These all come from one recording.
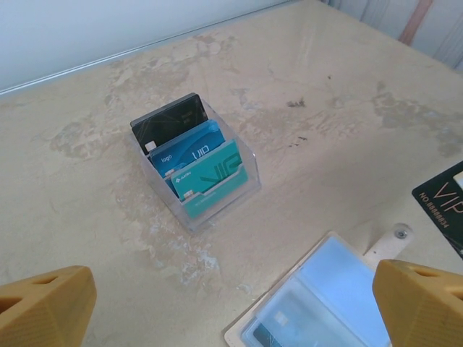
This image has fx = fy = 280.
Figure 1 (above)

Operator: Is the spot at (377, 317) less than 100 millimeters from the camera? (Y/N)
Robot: N.
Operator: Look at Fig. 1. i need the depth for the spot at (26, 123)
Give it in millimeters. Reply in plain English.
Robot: Roughly 404 millimeters from the viewpoint.
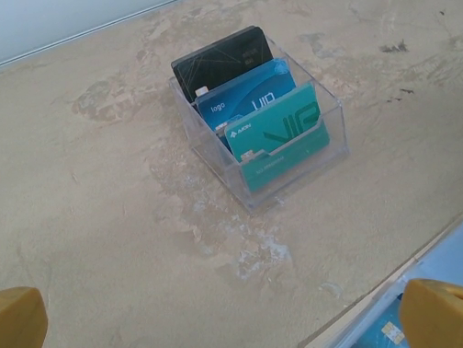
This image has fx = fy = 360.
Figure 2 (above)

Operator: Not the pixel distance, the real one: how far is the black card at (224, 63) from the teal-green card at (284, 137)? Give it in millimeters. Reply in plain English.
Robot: It comes to 81 millimeters.
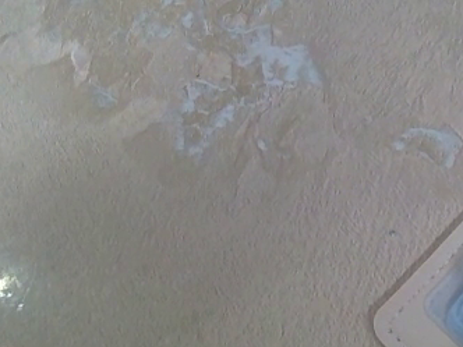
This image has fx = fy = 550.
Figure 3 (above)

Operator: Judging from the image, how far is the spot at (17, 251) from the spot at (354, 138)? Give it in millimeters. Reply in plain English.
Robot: Looks like 94 millimeters.
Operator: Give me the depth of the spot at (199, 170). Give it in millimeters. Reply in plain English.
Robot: Estimated at 140 millimeters.
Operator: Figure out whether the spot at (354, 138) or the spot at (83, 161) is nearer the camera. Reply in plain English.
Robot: Should be the spot at (354, 138).
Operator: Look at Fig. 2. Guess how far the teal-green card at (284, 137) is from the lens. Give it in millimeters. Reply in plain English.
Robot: I'd estimate 292 millimeters.
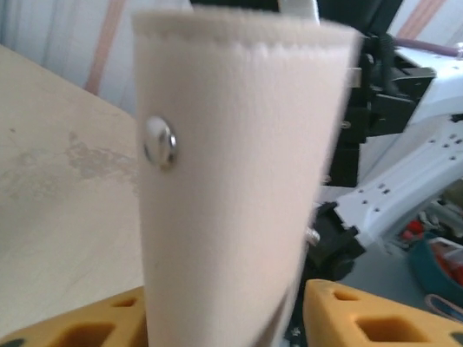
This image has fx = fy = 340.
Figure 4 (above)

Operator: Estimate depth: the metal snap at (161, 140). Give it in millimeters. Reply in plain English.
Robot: The metal snap at (161, 140) sits about 48 millimeters away.
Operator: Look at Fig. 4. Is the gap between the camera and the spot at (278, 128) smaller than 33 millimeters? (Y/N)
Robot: N.
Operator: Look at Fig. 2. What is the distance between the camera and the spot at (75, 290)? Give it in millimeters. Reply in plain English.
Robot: 253 millimeters or so.
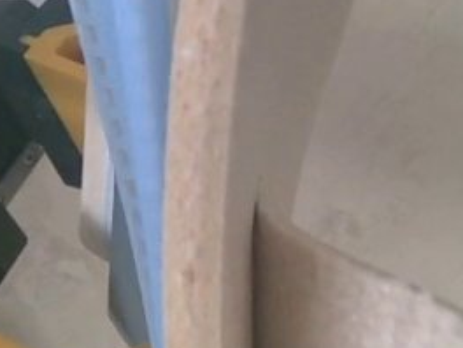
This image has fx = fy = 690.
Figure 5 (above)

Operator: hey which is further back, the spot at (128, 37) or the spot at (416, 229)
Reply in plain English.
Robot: Farther: the spot at (416, 229)
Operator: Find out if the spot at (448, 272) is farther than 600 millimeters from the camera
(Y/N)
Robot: N.
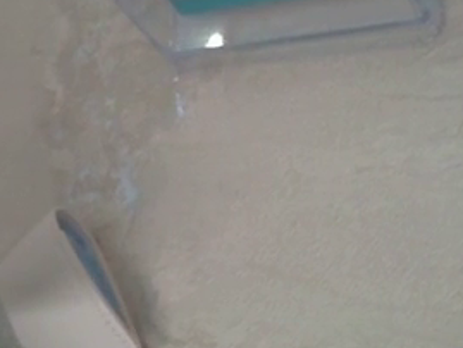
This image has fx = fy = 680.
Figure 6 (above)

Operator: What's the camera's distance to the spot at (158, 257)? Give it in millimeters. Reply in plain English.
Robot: Close to 278 millimeters.
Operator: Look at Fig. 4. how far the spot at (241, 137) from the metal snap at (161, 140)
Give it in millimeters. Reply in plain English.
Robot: 11 millimeters or so.
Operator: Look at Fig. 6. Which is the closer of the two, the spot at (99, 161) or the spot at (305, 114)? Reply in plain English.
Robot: The spot at (305, 114) is closest.
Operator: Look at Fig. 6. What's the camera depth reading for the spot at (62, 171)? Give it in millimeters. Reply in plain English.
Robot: I'd estimate 310 millimeters.
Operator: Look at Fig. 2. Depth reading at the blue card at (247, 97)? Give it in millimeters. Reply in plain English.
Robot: The blue card at (247, 97) sits about 292 millimeters away.
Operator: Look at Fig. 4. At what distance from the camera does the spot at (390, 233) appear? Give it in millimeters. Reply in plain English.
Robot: Roughly 816 millimeters from the viewpoint.
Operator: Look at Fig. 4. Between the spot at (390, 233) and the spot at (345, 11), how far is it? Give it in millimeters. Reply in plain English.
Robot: Somewhere around 726 millimeters.
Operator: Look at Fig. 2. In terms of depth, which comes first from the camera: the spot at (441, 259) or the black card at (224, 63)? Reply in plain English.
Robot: The spot at (441, 259), I think.
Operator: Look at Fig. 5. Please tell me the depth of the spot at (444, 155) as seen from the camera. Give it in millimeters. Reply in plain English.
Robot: Depth: 422 millimeters.
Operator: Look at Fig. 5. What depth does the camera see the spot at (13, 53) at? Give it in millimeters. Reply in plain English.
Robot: Somewhere near 183 millimeters.
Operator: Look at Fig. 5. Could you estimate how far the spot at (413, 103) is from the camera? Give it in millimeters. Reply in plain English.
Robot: Around 454 millimeters.
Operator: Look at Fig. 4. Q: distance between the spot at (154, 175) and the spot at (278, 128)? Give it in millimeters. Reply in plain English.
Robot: My estimate is 20 millimeters.
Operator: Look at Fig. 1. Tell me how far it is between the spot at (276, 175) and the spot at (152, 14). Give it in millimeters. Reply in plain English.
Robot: It comes to 455 millimeters.
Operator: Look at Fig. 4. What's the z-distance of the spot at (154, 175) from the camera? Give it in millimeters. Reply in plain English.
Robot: Estimated at 51 millimeters.
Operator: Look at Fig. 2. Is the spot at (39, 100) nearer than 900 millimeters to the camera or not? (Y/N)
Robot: Y.
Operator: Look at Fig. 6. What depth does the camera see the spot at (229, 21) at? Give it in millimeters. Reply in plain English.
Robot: Approximately 268 millimeters.
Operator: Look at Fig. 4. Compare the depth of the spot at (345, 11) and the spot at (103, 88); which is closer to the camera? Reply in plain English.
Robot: The spot at (345, 11), it seems.
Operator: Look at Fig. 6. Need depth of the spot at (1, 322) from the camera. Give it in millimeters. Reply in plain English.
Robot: The spot at (1, 322) sits about 213 millimeters away.
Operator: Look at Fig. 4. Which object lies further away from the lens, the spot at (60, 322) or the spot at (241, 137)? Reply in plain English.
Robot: Looks like the spot at (60, 322).
